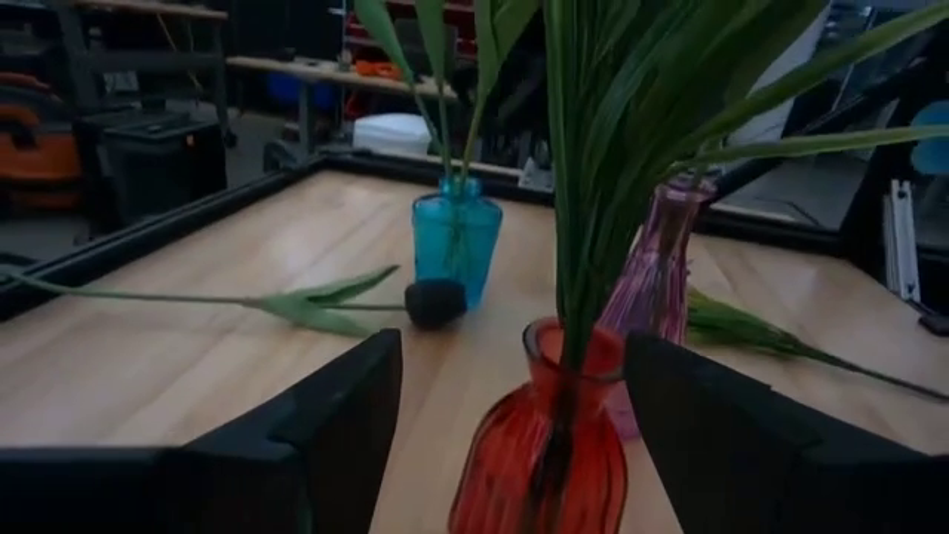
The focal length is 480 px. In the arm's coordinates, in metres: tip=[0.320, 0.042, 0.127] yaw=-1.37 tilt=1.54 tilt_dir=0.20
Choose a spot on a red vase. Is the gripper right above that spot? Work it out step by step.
Red vase: at (541, 487)
Spot straight below the gripper: below the image
Gap right in the image: about 0.020 m
Gap up in the image: about 0.029 m
Image right, in the arm's axes = (cos(yaw), sin(yaw)) = (cos(-1.37), sin(-1.37)) = (0.199, -0.980)
Image up, in the arm's axes = (-sin(yaw), cos(yaw)) = (0.980, 0.199)
Move = gap right * image right + gap up * image up = 0.020 * (0.199, -0.980) + 0.029 * (0.980, 0.199) = (0.032, -0.014) m
Goal = tip + move = (0.320, 0.042) + (0.032, -0.014) = (0.352, 0.028) m
Length of the move = sqrt(0.032^2 + (-0.014)^2) = 0.035 m
Lined up (within 0.02 m)? 0.035 >= 0.02, so no
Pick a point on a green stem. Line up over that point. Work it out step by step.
Green stem: at (116, 295)
Spot straight below the gripper: below the image
Gap right in the image: about -0.257 m
Gap up in the image: about 0.216 m
Image right, in the arm's axes = (cos(yaw), sin(yaw)) = (cos(-1.37), sin(-1.37)) = (0.199, -0.980)
Image up, in the arm's axes = (-sin(yaw), cos(yaw)) = (0.980, 0.199)
Move = gap right * image right + gap up * image up = -0.257 * (0.199, -0.980) + 0.216 * (0.980, 0.199) = (0.161, 0.295) m
Goal = tip + move = (0.320, 0.042) + (0.161, 0.295) = (0.481, 0.337) m
Length of the move = sqrt(0.161^2 + 0.295^2) = 0.336 m
Already lined up (within 0.02 m)? 0.336 >= 0.02, so no
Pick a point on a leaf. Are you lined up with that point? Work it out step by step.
Leaf: at (288, 306)
Spot straight below the gripper: below the image
Gap right in the image: about -0.133 m
Gap up in the image: about 0.215 m
Image right, in the arm's axes = (cos(yaw), sin(yaw)) = (cos(-1.37), sin(-1.37)) = (0.199, -0.980)
Image up, in the arm's axes = (-sin(yaw), cos(yaw)) = (0.980, 0.199)
Move = gap right * image right + gap up * image up = -0.133 * (0.199, -0.980) + 0.215 * (0.980, 0.199) = (0.184, 0.173) m
Goal = tip + move = (0.320, 0.042) + (0.184, 0.173) = (0.504, 0.215) m
Length of the move = sqrt(0.184^2 + 0.173^2) = 0.253 m
Lined up (within 0.02 m)? 0.253 >= 0.02, so no
